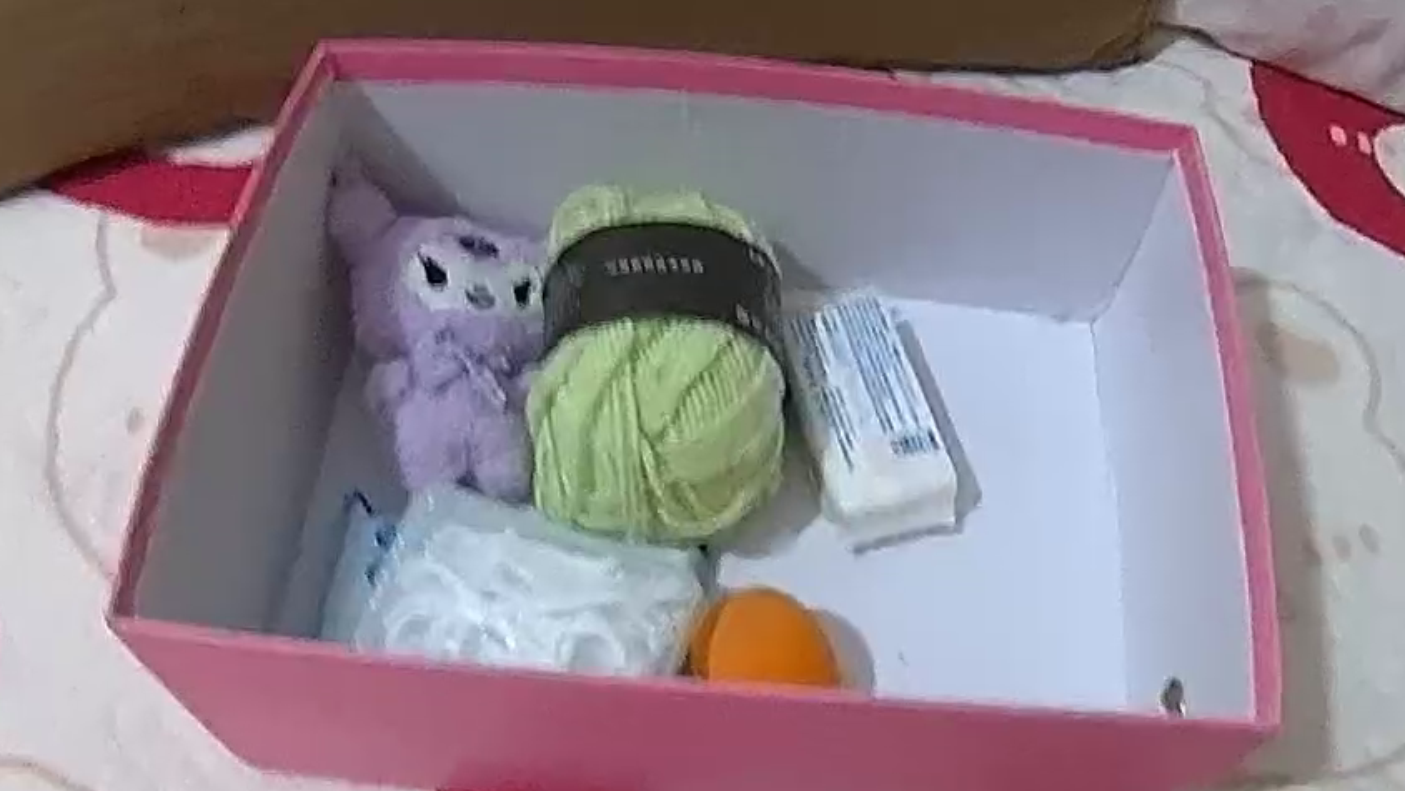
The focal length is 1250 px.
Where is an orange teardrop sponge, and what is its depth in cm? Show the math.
Position in the image: (753, 633)
Endpoints: (694, 631), (830, 641)
Span in the image = √((830 - 694)² + (641 - 631)²) = 136 px
Actual span ≈ 4.0 cm
Distance from the camera = focal length · actual span / span in the image = 1250 · 4.0 / 136 = 36.8 cm
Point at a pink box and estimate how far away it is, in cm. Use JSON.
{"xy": [1067, 655], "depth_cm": 41.3}
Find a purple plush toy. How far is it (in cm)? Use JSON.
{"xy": [448, 302], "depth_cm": 38.8}
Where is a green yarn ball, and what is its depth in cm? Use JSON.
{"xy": [661, 422], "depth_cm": 35.5}
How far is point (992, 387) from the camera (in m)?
0.46
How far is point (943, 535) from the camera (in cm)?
42.6
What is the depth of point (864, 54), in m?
0.50
